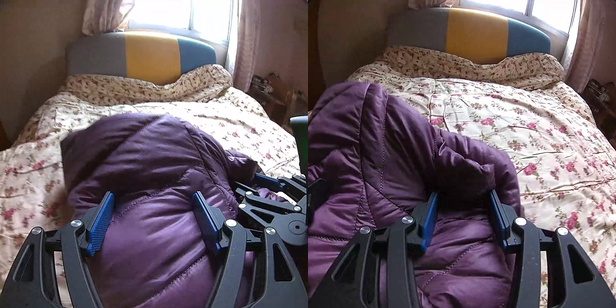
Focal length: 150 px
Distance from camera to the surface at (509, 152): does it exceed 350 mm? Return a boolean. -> false
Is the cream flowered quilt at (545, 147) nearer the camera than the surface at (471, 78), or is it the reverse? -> the cream flowered quilt at (545, 147)
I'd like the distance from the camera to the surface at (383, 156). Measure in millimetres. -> about 90 mm
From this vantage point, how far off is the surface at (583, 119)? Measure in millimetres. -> about 377 mm
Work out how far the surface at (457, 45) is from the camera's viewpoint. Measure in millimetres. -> about 669 mm
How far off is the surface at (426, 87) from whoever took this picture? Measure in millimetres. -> about 451 mm
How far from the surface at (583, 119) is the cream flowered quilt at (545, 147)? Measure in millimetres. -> about 328 mm
